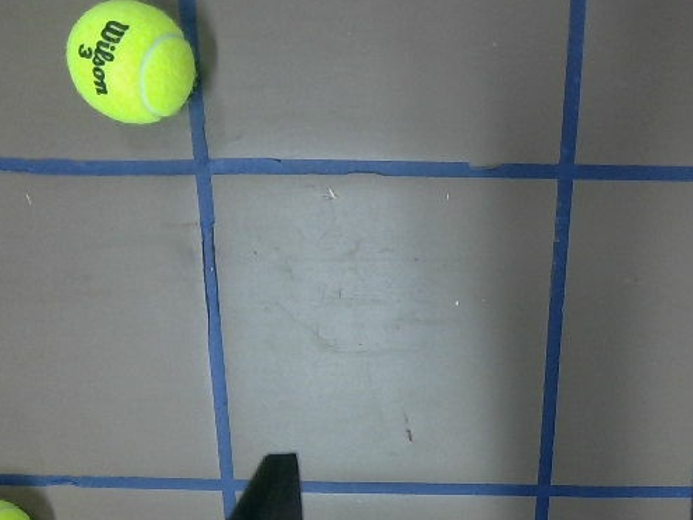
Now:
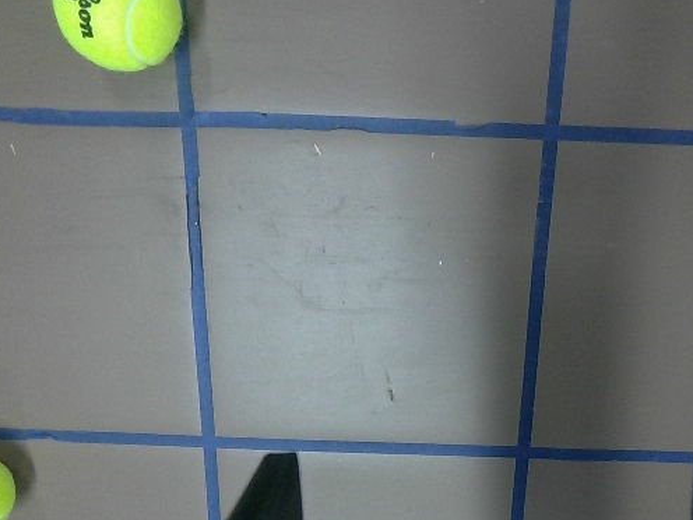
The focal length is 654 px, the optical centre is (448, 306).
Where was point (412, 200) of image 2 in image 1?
[428, 242]
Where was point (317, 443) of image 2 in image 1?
[337, 485]
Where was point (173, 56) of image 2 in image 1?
[187, 106]
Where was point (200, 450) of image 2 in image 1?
[219, 494]
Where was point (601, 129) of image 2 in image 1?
[617, 167]
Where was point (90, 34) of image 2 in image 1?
[104, 90]
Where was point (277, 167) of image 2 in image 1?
[292, 212]
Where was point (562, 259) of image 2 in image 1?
[579, 297]
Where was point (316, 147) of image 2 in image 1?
[331, 191]
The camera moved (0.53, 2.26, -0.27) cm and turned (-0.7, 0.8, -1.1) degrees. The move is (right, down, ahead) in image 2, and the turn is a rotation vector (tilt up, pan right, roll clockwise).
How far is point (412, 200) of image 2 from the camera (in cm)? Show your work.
Match in image 1: (428, 242)
Lens distortion: small
Corrected for the turn = (428, 242) rotated by (0.7, -0.8, 1.1) degrees = (420, 233)
Parallax in y = 233 - 200 = 33 px
Pixels from centre = 233 - 306 = -73 px
Depth = (focal length * move down - pixels from centre * move ahead) / parallax = (654 * 2.26 - (-73) * (-0.27)) / 33 = (1478.04 - 19.71) / 33 = 1458.33 / 33 = 44.2 cm
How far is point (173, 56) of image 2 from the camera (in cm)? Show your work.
Match in image 1: (187, 106)
Lens distortion: small
Corrected for the turn = (187, 106) rotated by (0.7, -0.8, 1.1) degrees = (179, 91)
Parallax in y = 91 - 56 = 35 px
Pixels from centre = 91 - 306 = -215 px
Depth = (focal length * move down - pixels from centre * move ahead) / parallax = (654 * 2.26 - (-215) * (-0.27)) / 35 = (1478.04 - 58.05) / 35 = 1419.99 / 35 = 40.6 cm
